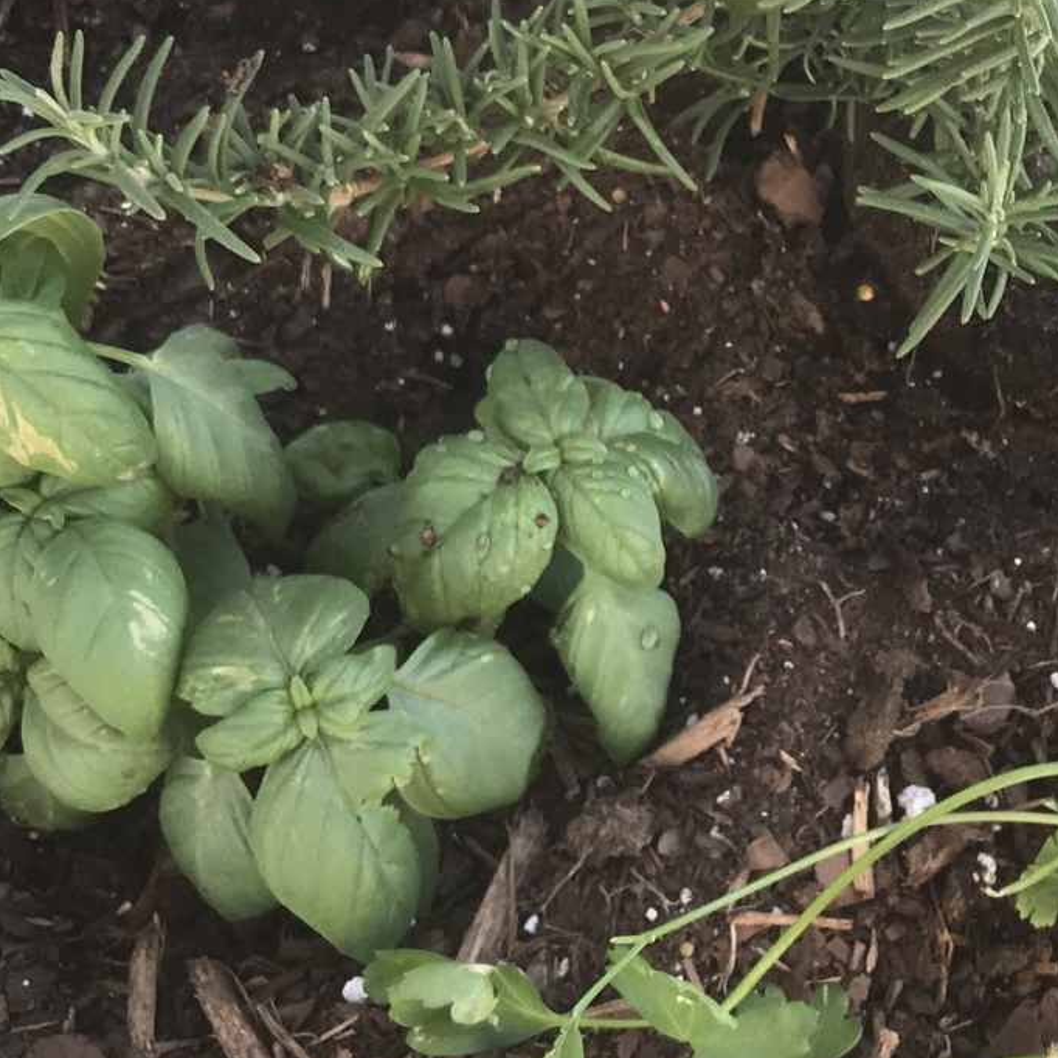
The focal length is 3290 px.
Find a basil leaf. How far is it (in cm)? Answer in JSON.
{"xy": [109, 616], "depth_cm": 69.8}
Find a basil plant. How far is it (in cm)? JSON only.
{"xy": [168, 585], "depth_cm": 70.6}
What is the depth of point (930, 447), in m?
0.845
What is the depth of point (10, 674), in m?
0.734
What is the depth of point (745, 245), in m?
0.855
